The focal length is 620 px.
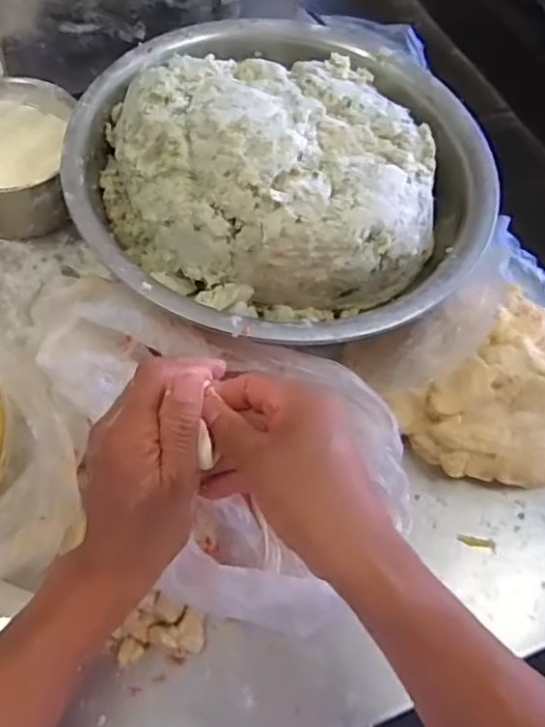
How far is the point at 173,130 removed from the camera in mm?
517

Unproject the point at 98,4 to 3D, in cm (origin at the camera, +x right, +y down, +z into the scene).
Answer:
(-18.6, -39.0, 61.0)

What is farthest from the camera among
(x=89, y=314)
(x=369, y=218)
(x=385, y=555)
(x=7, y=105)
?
(x=7, y=105)

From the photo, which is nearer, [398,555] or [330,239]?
[398,555]

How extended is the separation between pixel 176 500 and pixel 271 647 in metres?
0.192

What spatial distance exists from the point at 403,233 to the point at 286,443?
0.846 ft

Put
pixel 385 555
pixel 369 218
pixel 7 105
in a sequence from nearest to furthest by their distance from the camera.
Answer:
pixel 385 555 → pixel 369 218 → pixel 7 105

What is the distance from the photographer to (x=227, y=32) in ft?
2.092

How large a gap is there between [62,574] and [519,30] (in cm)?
258.4

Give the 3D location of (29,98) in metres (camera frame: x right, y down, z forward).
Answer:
(-0.262, -0.287, 0.612)

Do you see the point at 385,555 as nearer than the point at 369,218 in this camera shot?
Yes

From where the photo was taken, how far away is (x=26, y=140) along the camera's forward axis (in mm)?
636

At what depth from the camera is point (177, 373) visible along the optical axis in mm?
364

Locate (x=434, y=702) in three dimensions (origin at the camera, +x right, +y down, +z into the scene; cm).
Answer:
(7.6, 16.3, 34.6)

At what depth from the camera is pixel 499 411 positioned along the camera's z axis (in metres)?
0.546

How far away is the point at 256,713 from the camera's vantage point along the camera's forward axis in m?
0.482

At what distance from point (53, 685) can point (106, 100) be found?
495 millimetres

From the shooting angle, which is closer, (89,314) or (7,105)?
(89,314)

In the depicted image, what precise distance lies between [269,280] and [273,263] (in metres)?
0.025

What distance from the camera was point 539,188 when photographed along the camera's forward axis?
1.998 metres

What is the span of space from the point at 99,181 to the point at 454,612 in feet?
1.510

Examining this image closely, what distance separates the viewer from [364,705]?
1.601 feet

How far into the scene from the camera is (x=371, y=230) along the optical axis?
52.1 cm
